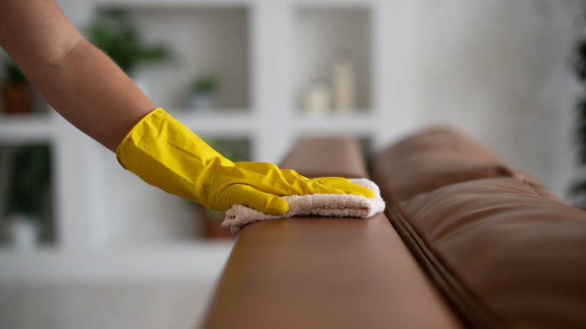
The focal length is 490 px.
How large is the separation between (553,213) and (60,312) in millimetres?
2542

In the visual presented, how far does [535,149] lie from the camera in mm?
3045

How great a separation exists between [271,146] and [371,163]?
1208 mm

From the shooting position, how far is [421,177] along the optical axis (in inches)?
33.5

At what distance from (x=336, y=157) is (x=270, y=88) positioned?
6.13 feet

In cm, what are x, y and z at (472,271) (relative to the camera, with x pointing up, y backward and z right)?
(-9, -40, 14)

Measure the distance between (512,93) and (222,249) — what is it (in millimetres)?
1996

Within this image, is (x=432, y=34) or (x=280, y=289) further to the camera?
(x=432, y=34)

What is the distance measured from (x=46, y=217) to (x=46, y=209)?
0.20 ft

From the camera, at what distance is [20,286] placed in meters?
2.86

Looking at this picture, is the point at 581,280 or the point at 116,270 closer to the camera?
the point at 581,280

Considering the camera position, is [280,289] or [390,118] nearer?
[280,289]

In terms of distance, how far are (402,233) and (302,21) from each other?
2700 mm

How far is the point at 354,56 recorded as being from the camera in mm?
3129

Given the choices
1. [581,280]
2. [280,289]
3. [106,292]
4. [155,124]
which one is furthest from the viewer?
[106,292]

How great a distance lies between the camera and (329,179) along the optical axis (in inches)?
29.8

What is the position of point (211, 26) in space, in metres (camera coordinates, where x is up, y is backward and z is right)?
(0.89, -3.16, -0.52)

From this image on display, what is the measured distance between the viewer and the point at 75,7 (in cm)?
280

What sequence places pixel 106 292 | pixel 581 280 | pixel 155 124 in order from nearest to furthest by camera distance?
pixel 581 280 < pixel 155 124 < pixel 106 292

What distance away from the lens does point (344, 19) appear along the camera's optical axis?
3123 mm

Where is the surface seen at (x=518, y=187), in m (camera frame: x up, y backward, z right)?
(-0.03, -0.66, 0.30)

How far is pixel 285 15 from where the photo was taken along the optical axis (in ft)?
9.19

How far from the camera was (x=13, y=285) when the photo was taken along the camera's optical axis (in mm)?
2885
